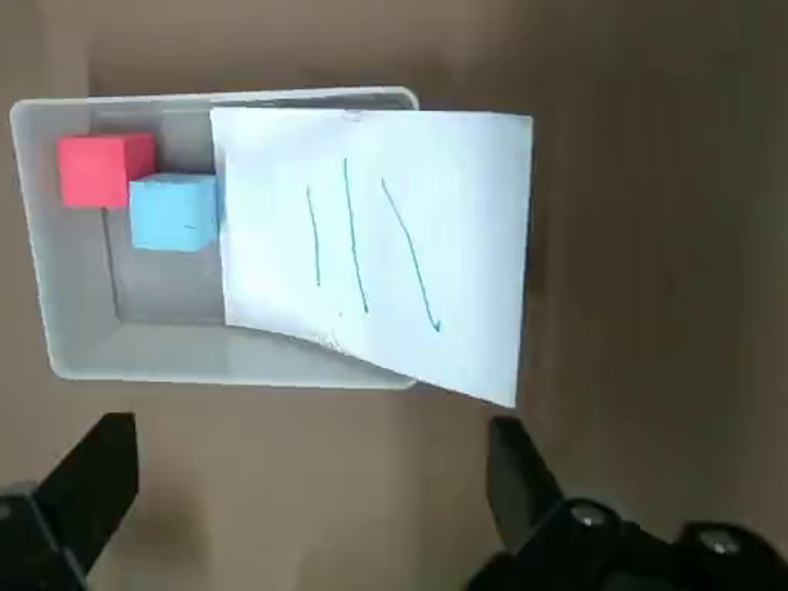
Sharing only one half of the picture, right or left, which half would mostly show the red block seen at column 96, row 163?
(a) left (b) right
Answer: (a)
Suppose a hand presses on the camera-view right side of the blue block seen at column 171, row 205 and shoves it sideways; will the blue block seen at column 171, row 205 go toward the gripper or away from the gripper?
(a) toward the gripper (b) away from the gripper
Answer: (b)
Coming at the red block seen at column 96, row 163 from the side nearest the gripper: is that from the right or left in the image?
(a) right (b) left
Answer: (a)
